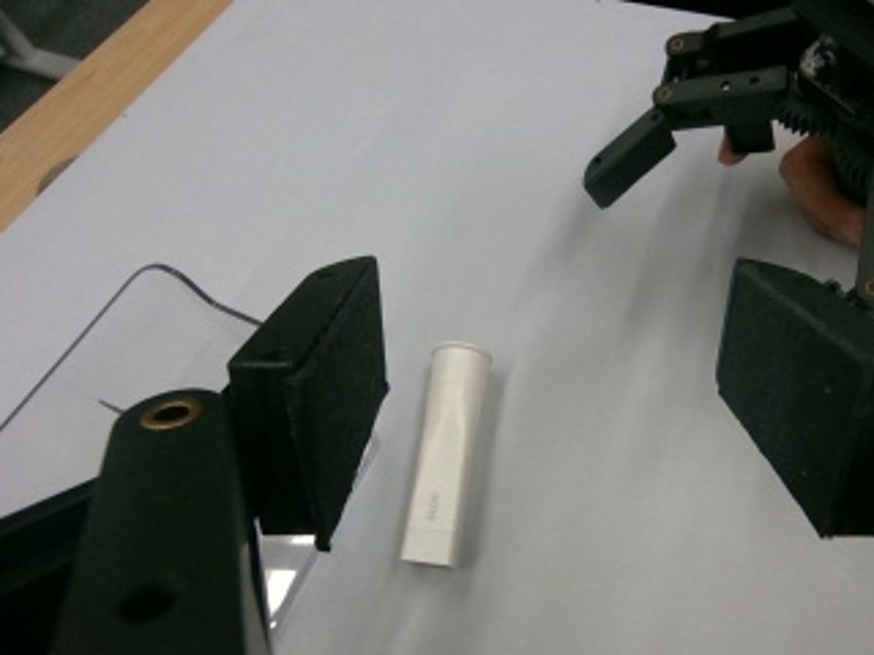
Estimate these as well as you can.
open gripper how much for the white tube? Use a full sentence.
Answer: The width of the white tube is 1.8 centimeters.
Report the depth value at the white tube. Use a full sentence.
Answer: The depth at the white tube is 23.4 centimeters.
